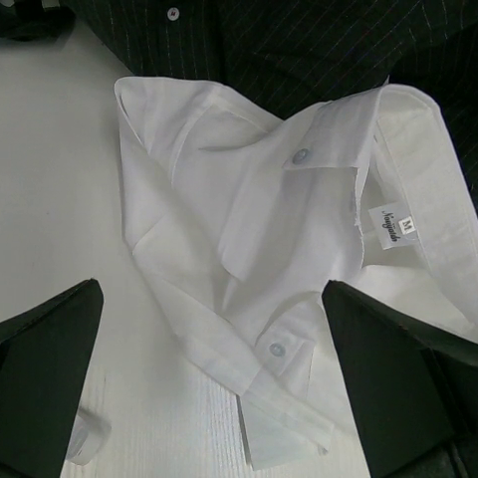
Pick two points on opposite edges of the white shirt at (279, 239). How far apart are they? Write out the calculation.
Actual size ≈ 25.8 cm
Opposite edges: (155, 294), (456, 161)
Size in pixels = sqrt((456 - 155)^2 + (294 - 161)^2) = 329 px
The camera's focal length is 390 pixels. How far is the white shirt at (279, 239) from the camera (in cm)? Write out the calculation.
Depth = focal length * actual size / size in pixels = 390 * 25.8 / 329 = 30.6 cm
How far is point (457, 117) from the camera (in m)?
0.382
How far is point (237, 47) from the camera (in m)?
0.345
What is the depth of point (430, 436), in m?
0.079
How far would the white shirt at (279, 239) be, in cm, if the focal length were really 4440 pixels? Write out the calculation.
Depth = focal length * actual size / size in pixels = 4440 * 25.8 / 329 = 348.2 cm
